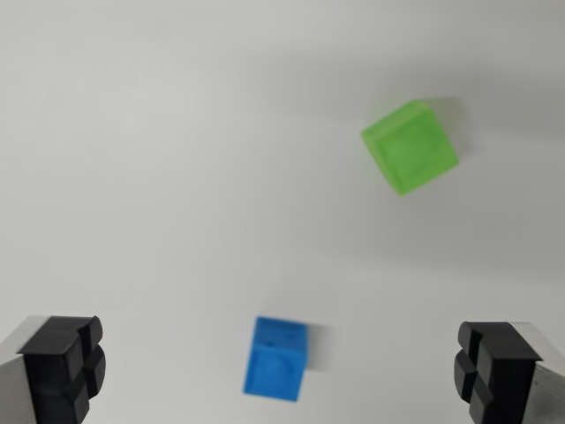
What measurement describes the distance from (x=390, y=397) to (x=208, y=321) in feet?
0.705

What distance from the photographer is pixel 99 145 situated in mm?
418

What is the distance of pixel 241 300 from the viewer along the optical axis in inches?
18.14

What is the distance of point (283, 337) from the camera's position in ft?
1.449

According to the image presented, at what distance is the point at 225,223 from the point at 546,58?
0.324 metres

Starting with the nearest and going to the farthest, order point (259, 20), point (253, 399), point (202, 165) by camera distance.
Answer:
point (259, 20)
point (202, 165)
point (253, 399)

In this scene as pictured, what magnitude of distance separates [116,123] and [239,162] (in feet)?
0.383

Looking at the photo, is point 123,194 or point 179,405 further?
point 179,405

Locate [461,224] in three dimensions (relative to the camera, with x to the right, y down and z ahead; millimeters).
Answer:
(166, 11, 434)

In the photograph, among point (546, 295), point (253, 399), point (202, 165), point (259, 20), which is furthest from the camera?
point (253, 399)

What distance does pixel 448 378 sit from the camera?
18.98 inches

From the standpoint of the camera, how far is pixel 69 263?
45.1 centimetres

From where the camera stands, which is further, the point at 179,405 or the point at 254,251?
the point at 179,405

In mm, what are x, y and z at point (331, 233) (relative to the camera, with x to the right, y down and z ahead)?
(41, 20, 438)

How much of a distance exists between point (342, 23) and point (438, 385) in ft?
1.248

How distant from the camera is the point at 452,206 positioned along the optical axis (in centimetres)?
42.9

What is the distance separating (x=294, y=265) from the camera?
17.67 inches

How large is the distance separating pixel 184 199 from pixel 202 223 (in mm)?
29

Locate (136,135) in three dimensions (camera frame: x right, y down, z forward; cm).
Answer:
(-14.1, -7.2, 41.5)

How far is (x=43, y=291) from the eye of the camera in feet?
1.512

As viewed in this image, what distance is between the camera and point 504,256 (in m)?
0.443

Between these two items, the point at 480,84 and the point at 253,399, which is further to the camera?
the point at 253,399

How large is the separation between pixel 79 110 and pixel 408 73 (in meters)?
0.298
